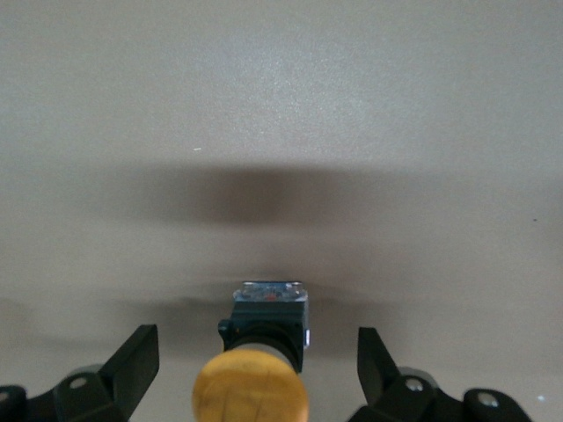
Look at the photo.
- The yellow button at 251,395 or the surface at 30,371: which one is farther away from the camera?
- The surface at 30,371.
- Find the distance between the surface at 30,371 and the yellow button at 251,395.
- Approximately 16.3 cm.
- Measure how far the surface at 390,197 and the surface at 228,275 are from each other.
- Approximately 9.4 cm.
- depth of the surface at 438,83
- Approximately 16.4 cm.
